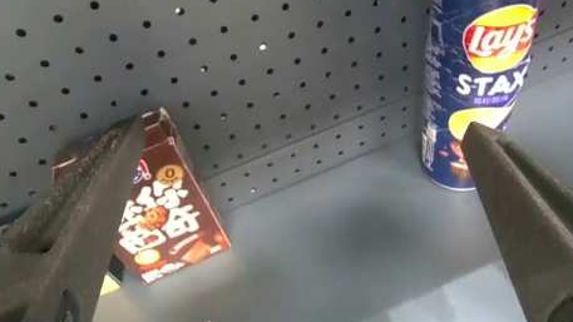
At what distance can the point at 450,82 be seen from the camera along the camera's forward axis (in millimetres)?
316

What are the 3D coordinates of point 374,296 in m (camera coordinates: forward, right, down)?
(0.341, 0.072, 0.111)

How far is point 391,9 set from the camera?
341 mm

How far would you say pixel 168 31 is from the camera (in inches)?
11.24

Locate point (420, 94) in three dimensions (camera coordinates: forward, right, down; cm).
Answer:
(41.9, 13.5, -6.7)

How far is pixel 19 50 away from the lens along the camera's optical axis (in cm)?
25.5

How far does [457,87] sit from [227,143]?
0.196 meters

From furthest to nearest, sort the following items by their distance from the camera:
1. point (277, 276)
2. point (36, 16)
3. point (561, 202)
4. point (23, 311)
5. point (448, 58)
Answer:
point (277, 276), point (448, 58), point (36, 16), point (561, 202), point (23, 311)

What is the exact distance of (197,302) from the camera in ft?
1.194

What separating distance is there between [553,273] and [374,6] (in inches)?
11.56

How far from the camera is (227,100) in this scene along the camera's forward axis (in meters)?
0.343

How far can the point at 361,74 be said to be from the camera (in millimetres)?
375

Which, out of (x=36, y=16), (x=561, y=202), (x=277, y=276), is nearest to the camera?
(x=561, y=202)

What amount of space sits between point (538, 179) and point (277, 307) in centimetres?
28.8

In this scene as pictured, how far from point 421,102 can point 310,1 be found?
177 mm

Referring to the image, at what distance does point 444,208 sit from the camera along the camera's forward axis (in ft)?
1.272

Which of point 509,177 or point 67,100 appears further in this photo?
point 67,100

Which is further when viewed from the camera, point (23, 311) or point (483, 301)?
point (483, 301)

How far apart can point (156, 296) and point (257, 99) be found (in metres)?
0.202

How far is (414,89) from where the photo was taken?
0.410 metres

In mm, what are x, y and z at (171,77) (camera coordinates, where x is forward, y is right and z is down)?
(310, -88, -64)

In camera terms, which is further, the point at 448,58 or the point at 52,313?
the point at 448,58

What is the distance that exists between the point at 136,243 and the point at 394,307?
220mm
